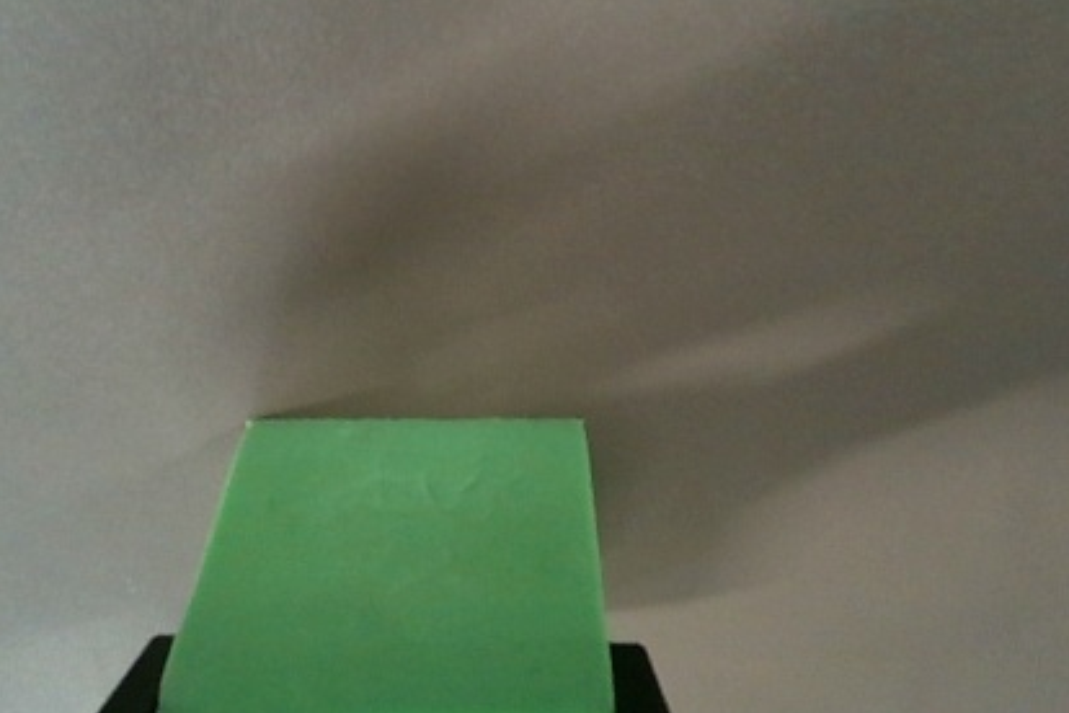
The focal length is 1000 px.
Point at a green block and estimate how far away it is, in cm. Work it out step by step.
Position in the image: (386, 701)
Edge pixels: (166, 674), (608, 674)
Size in the image = 608 − 166 = 442 px
True size ≈ 5.9 cm
Depth = focal length × true size ÷ size in the image = 1000 × 5.9 ÷ 442 = 13.3 cm
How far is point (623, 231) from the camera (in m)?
0.149
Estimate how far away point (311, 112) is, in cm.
13.6
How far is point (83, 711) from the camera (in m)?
0.237
